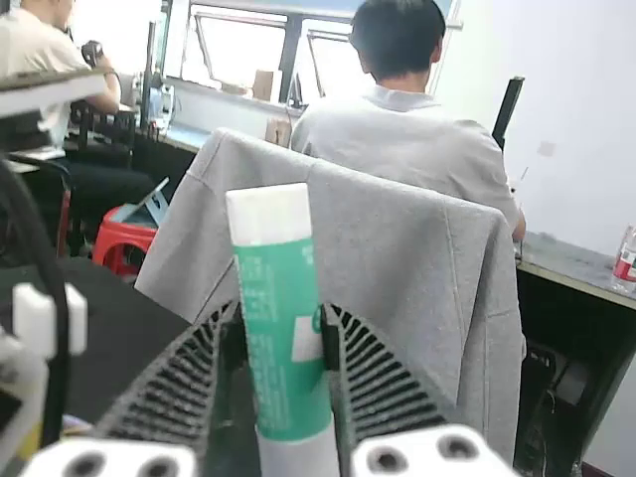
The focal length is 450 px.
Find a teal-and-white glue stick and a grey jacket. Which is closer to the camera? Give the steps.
Teal-and-white glue stick: pixel (270, 219), depth ~ 11.4 cm
Grey jacket: pixel (415, 260), depth ~ 49.9 cm
Depths: 11.4 < 49.9
Closer to the camera: teal-and-white glue stick
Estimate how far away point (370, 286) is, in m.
0.51
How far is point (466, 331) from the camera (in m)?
0.50
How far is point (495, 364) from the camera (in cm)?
49.3
